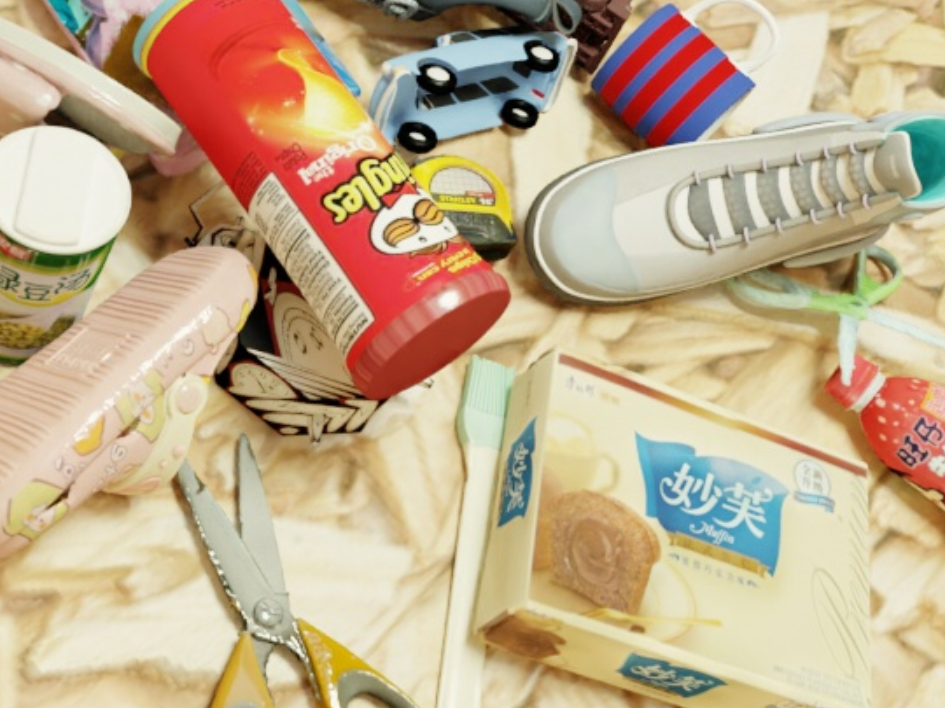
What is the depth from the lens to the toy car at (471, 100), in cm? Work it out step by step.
Opposite edges: (367, 108), (572, 59)
Physical size parallel to the image plane ≈ 12.7 cm
Size in the image = √((572 − 367)² + (108 − 59)²) = 211 px
Focal length ≈ 1610 px
Distance from the camera = focal length × physical size ÷ size in the image = 1610 × 12.7 ÷ 211 = 96.9 cm
